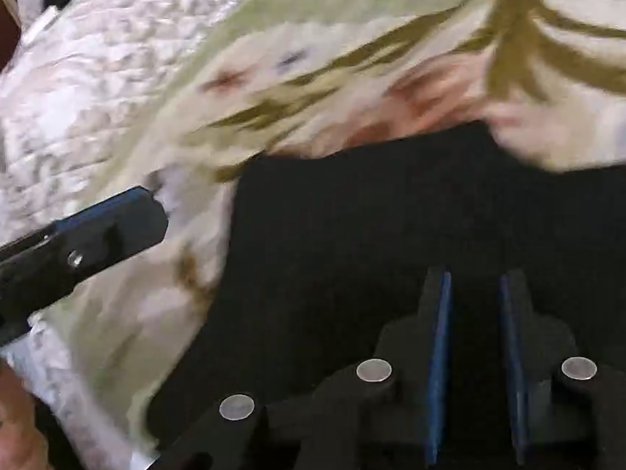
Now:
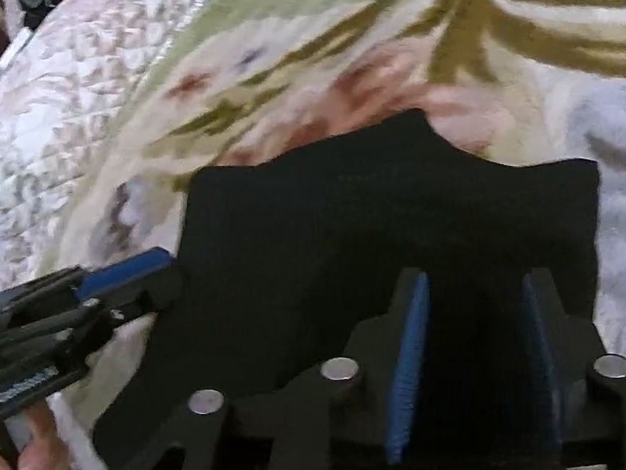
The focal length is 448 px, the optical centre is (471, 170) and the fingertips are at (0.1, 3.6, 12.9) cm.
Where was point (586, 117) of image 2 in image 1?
out of view
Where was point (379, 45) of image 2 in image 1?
[435, 58]
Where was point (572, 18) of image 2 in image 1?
[613, 49]
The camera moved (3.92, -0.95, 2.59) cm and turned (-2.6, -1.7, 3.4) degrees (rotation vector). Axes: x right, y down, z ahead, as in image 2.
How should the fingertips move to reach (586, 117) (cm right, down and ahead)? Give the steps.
Same point in image 1: out of view, so can't triangulate
Depth ≈ 20.4 cm
Right of the camera ≈ 5.4 cm
Down from the camera ≈ -2.5 cm
From the fingertips = (right, down, depth) − fingertips = (5.4, -2.5, 20.4) − (0.1, 3.6, 12.9) = (5.3, -6.1, 7.5) cm
Would closing now pinch that exact spot? no
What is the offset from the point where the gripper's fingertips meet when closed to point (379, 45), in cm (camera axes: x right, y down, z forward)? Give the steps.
Same point in image 1: (435, 58)
Lens distortion: small
With the camera's turn undone = (435, 58) rotated by (2.6, 1.7, -3.4) degrees = (441, 38)
Shift in x = 441 − 379 = 62 px
Pixels from centre = 441 − 471 = -30 px
Depth = (focal length × move right − pixels from centre × move ahead) ÷ shift = (448 × 3.92 − (-30) × 2.59) ÷ 62 = (1756.16 − (-77.7)) ÷ 62 = 1833.86 ÷ 62 = 29.6 cm
Right of the camera ≈ -6.4 cm
Down from the camera ≈ -8.6 cm
From the fingertips = (right, down, depth) − fingertips = (-6.4, -8.6, 29.6) − (0.1, 3.6, 12.9) = (-6.5, -12.2, 16.7) cm
Would closing now pinch that exact spot? no
